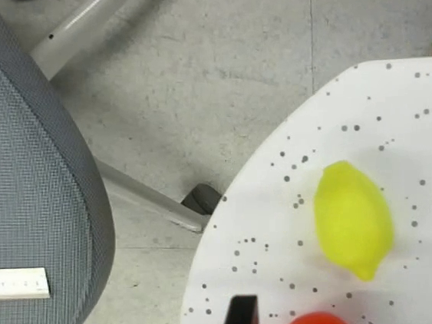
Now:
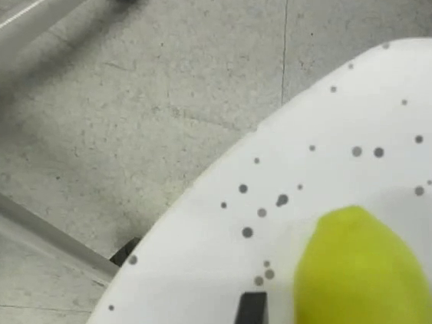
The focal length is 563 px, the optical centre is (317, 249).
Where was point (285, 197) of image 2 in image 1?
[306, 157]
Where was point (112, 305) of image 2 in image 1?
[216, 225]
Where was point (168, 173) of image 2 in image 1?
[221, 127]
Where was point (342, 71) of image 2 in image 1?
[332, 83]
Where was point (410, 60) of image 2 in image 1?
[370, 73]
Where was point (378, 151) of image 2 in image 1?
[356, 127]
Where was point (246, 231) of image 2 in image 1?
[286, 178]
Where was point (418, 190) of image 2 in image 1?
[380, 147]
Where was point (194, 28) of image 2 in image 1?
out of view
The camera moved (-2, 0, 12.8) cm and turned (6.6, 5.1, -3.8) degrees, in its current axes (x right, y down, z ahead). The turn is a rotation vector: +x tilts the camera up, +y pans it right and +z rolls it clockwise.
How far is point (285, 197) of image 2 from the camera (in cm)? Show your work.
Match in image 1: (306, 157)
Lens distortion: small
Without the rotation = (306, 157) rotated by (-6.6, -5.1, 3.8) degrees = (260, 220)
Disparity in x = 260 − 285 = -25 px
Pixels from centre = 260 − 317 = -57 px
Depth = (focal length × move right − pixels from centre × move ahead) / disparity = (563 × (-2) − (-57) × 12.8) / (-25) = (-1126 − (-729.6)) / (-25) = -396.4 / (-25) = 15.9 cm
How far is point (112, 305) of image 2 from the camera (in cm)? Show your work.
Match in image 1: (216, 225)
Lens distortion: small
Without the rotation = (216, 225) rotated by (-6.6, -5.1, 3.8) degrees = (163, 282)
Disparity in x = 163 − 112 = 51 px
Pixels from centre = 163 − 317 = -154 px
Depth = (focal length × move right − pixels from centre × move ahead) / disparity = (563 × (-2) − (-154) × 12.8) / 51 = (-1126 − (-1971.2)) / 51 = 845.2 / 51 = 16.6 cm
